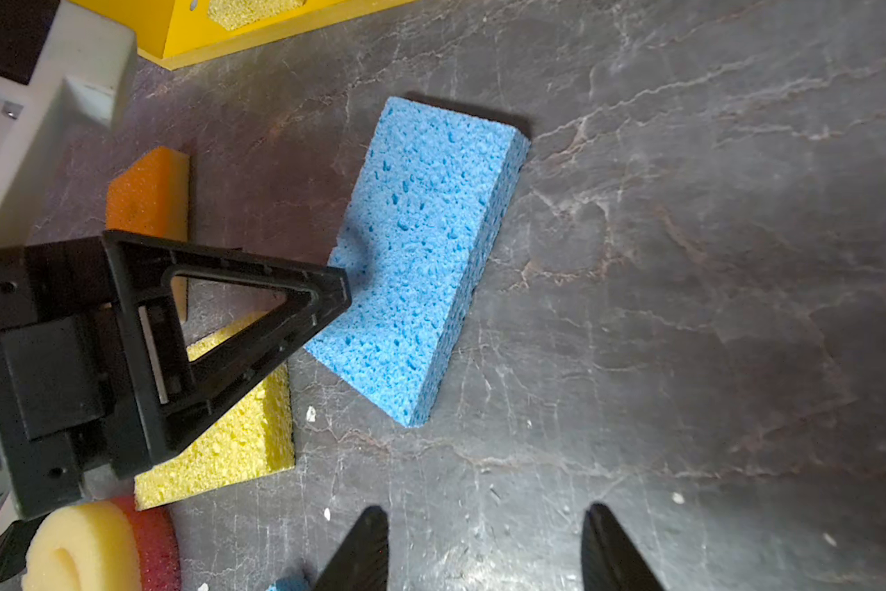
Query: Check the distance from my fingertips to the yellow sponge near (242, 450). I need it in cm. Answer in a sentence.
Result: The Euclidean distance from the gripper fingertips to the yellow sponge near (242, 450) is 18.1 centimetres.
Query: Check the distance from my fingertips to the blue sponge near (437, 181). I need it in cm. Answer in a sentence.
Result: The Euclidean distance from the gripper fingertips to the blue sponge near (437, 181) is 13.6 centimetres.
Query: Check the distance from my fingertips to the orange sponge near (149, 192). I need it in cm. Answer in a sentence.
Result: The Euclidean distance from the gripper fingertips to the orange sponge near (149, 192) is 32.5 centimetres.
